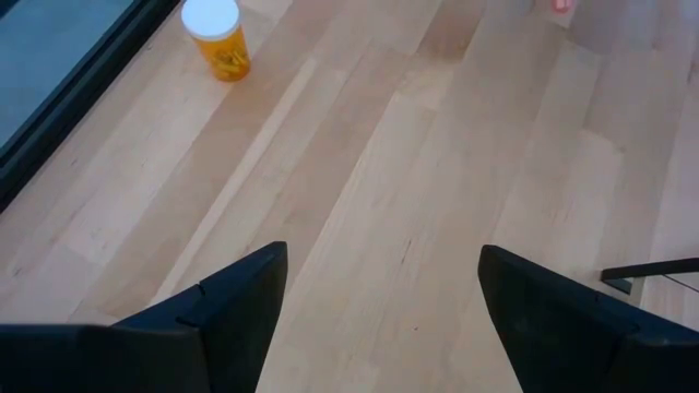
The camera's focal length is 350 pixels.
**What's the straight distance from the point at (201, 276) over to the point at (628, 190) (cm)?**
40.5cm

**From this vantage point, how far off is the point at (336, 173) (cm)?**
32.4cm

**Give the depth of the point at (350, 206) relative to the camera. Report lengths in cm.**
31.6cm

